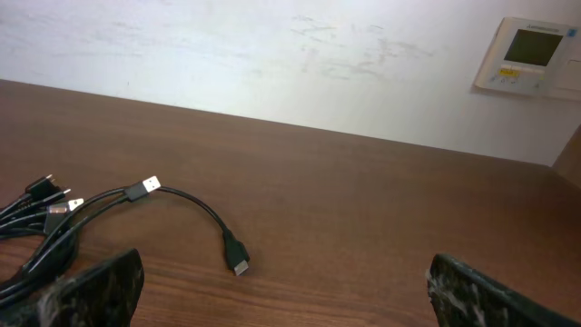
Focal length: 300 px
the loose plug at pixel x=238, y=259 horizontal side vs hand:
left
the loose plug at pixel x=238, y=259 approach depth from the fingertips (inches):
6
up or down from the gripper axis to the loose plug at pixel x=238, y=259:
down
